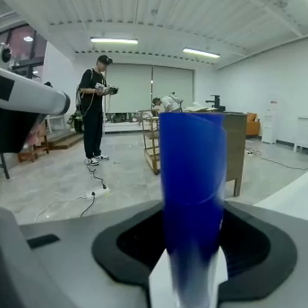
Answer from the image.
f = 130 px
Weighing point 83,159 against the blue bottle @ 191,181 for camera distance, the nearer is the blue bottle @ 191,181.
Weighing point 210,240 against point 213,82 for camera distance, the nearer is point 210,240.
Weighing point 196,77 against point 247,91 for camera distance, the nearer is point 247,91.
